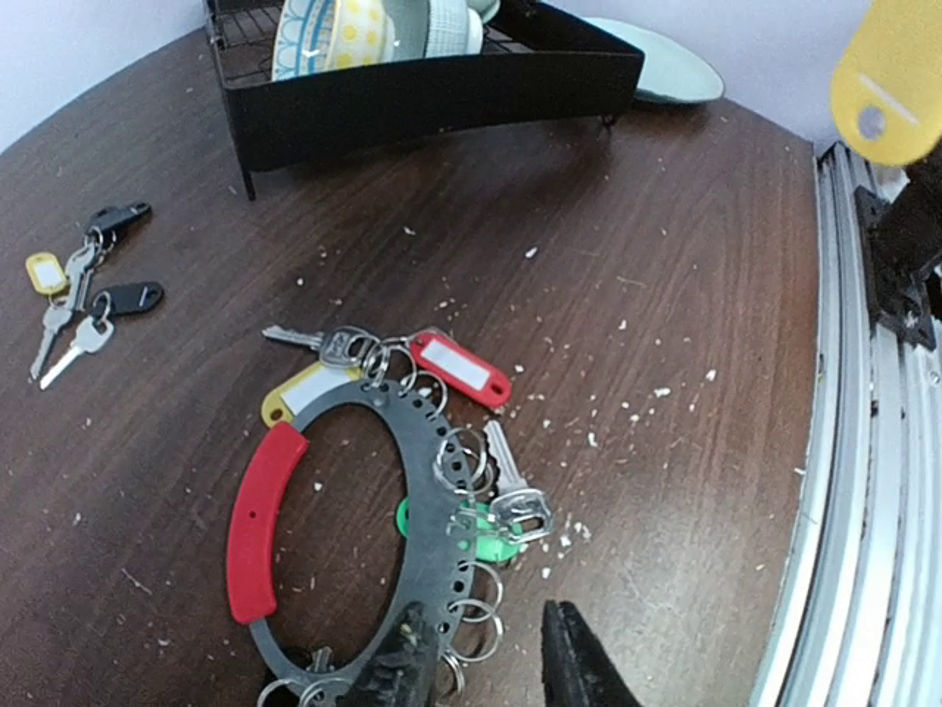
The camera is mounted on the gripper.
**Can you tell me if the red tag seen at x=468, y=374 is right or left of the silver key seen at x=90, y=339 in this shot?**
Right.

**Given that the yellow tag seen at x=302, y=389 won't move, must the silver key go left or right to reach it?**
Right.

**In relation to the black tag seen at x=119, y=301, is the red tag seen at x=468, y=374 right or left in the image?**
Right.

